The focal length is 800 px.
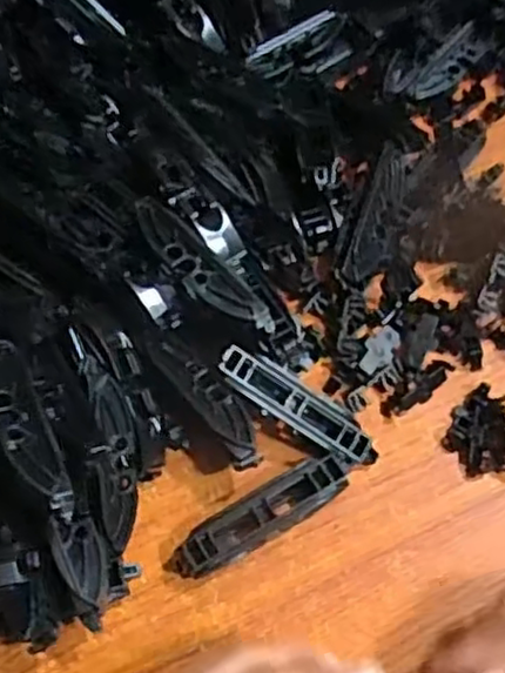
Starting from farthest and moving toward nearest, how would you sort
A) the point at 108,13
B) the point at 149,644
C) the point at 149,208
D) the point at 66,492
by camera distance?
the point at 108,13
the point at 149,208
the point at 149,644
the point at 66,492

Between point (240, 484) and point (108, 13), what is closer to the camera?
point (240, 484)

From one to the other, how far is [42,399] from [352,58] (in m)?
0.265

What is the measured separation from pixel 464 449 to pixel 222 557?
0.115 meters

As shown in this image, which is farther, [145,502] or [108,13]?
[108,13]

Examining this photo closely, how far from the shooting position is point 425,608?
31.7 centimetres

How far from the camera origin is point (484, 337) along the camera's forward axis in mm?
375

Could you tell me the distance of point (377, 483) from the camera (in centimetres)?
34.4

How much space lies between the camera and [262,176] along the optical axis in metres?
0.387

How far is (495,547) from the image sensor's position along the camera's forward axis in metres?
0.327

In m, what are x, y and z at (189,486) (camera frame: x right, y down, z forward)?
(-0.028, 0.066, 0.350)

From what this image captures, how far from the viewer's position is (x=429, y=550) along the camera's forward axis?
0.329 metres

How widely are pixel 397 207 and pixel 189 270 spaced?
0.113 m

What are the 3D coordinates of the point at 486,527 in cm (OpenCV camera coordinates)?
(10.0, 8.1, 33.1)

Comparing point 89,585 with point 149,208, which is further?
point 149,208

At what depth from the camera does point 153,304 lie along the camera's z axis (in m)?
0.345

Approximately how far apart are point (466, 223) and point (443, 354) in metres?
0.069

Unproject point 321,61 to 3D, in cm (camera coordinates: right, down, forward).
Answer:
(3.7, -14.5, 43.7)

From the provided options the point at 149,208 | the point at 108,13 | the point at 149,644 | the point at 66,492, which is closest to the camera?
the point at 66,492

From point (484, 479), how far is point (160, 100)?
23.5 centimetres

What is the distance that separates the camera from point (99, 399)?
1.057 feet

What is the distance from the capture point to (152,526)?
0.342m

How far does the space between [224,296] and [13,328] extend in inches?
3.44
